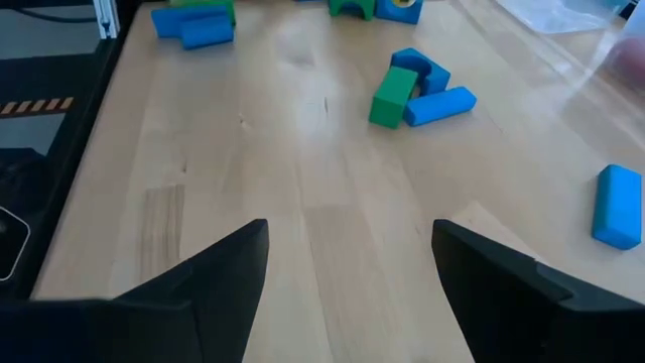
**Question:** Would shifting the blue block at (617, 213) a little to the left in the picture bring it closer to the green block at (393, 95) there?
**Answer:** yes

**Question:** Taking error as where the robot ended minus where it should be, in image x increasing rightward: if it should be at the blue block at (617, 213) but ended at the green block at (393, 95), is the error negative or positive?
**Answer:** negative

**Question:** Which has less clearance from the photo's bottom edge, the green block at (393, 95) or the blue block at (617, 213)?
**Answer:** the blue block

